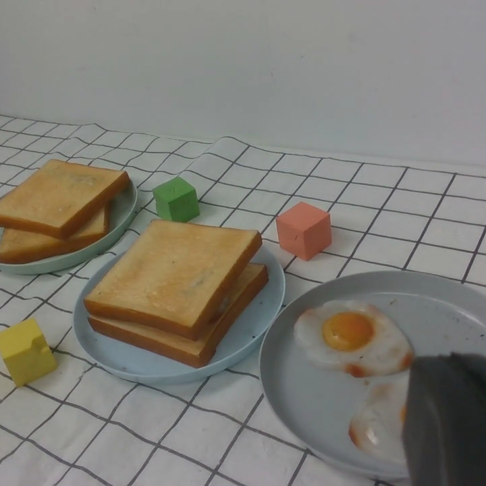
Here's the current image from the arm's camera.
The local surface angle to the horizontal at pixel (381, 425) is 6°.
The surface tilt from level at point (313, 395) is 2°.
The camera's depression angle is 36°.
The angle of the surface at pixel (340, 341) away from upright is 71°.
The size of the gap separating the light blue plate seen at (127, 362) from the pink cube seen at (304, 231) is 31 millimetres.
